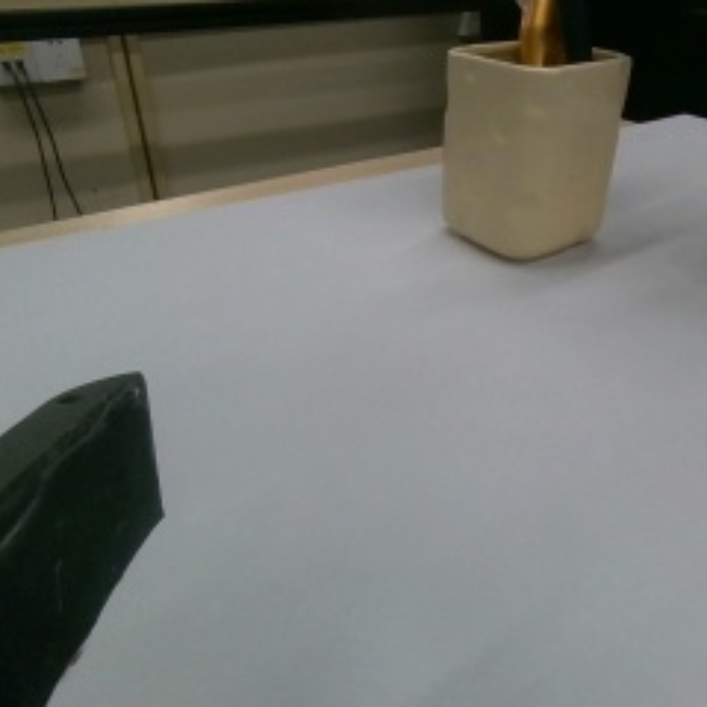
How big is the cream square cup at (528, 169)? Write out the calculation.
Real span ≈ 10.3 cm
Endpoints: (520, 259), (538, 68)
Span in the image = √((538 − 520)² + (259 − 68)²) = 192 px
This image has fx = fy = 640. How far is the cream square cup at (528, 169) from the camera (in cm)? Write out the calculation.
Distance = focal length × real span ÷ span in the image = 640 × 10.3 ÷ 192 = 34.3 cm
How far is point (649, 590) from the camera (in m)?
0.194
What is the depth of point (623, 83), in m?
0.345
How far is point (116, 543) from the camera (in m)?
0.084
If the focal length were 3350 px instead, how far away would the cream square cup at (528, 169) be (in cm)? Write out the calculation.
Distance = focal length × real span ÷ span in the image = 3350 × 10.3 ÷ 192 = 179.7 cm
